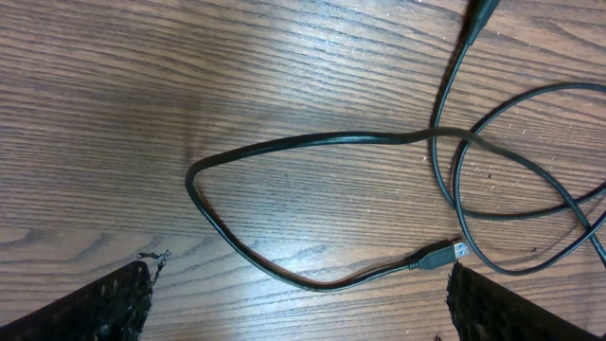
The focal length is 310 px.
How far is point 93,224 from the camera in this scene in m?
0.188

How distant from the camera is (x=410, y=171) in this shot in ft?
0.678

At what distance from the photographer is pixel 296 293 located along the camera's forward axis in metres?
0.228

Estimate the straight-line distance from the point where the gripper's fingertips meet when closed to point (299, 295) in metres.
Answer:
0.146

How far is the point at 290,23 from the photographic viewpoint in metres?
0.165

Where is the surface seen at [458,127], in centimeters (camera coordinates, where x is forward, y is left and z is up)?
(20.1, -10.1, 2.9)

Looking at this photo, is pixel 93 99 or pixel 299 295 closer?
pixel 93 99

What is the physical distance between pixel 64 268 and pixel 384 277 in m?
0.220

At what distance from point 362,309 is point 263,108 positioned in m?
0.174

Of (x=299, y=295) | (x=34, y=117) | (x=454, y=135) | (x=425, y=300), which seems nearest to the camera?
(x=34, y=117)

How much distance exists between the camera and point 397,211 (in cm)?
21.6

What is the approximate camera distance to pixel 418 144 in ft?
0.659

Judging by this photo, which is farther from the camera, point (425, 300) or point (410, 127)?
point (425, 300)

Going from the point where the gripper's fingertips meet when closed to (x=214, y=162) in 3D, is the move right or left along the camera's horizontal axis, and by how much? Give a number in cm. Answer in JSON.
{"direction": "left", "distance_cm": 5.3}

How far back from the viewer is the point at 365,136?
0.193 metres

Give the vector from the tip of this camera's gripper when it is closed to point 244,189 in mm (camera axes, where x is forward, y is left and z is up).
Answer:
(99, 36, 22)

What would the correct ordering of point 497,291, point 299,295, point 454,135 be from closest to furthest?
1. point 497,291
2. point 454,135
3. point 299,295

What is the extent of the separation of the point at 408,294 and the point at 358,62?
18.1 cm

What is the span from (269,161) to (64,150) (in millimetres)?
115

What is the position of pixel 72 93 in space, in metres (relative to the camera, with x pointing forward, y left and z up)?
(0.162, 0.123, 0.041)

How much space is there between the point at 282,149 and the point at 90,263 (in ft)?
0.476

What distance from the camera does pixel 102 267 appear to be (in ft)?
0.652

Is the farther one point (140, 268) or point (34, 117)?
point (34, 117)

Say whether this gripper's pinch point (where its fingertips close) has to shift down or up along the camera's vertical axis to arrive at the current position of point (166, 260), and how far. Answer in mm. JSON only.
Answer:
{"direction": "down", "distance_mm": 25}

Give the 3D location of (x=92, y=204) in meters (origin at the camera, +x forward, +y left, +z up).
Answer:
(0.184, 0.127, -0.020)

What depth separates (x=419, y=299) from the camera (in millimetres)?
248
